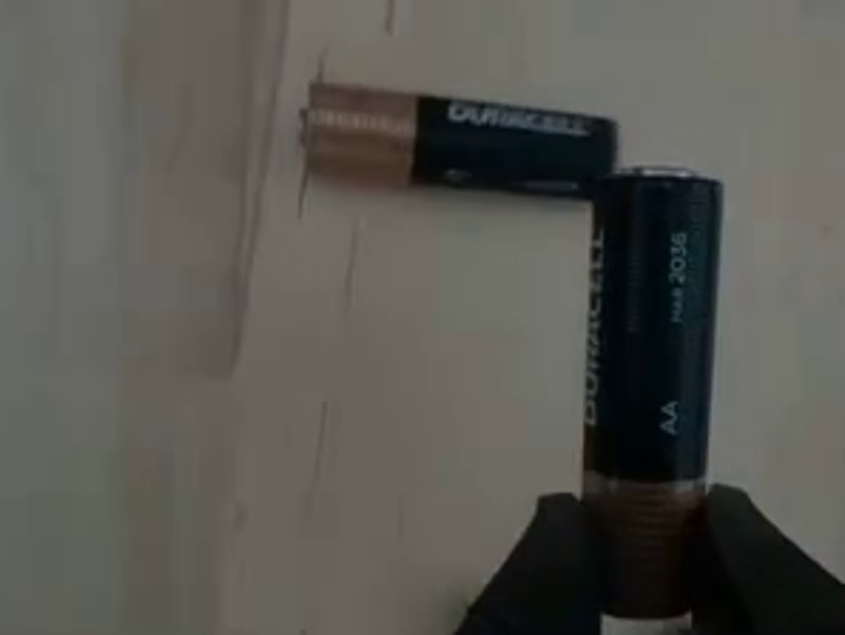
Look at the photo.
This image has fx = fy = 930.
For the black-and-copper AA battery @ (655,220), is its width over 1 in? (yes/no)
No

